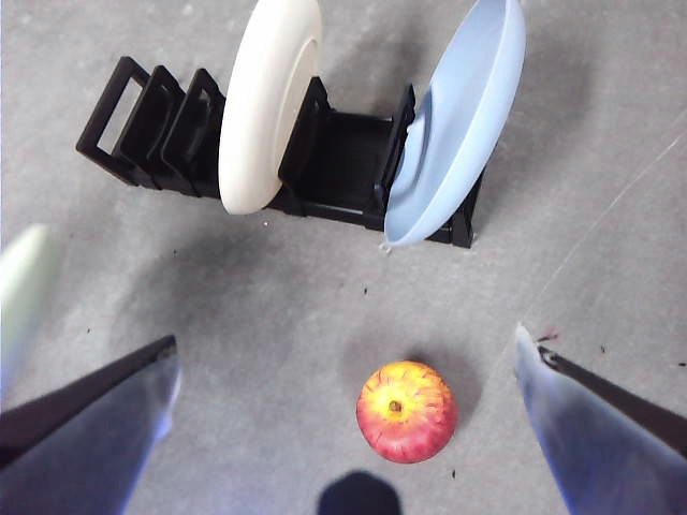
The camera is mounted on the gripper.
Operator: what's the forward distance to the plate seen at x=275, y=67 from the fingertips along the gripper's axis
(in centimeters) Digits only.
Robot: 23.7
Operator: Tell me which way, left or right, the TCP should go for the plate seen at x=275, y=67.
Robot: left
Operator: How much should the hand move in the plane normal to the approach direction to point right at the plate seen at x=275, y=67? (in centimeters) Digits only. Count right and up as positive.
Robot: (-5.1, 7.3)
